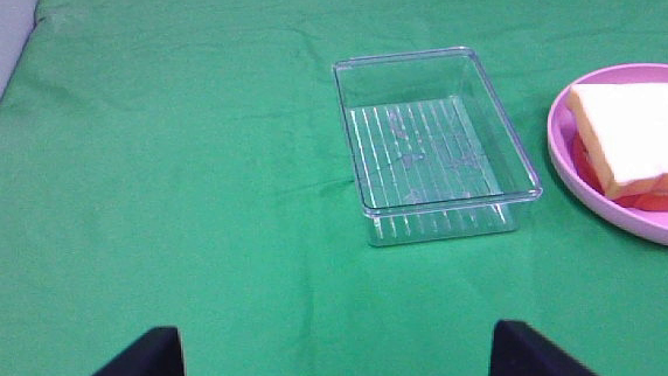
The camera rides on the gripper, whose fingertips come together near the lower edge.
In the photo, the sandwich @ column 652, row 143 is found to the right of the gripper.
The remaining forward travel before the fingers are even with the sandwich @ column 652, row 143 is 335 mm.
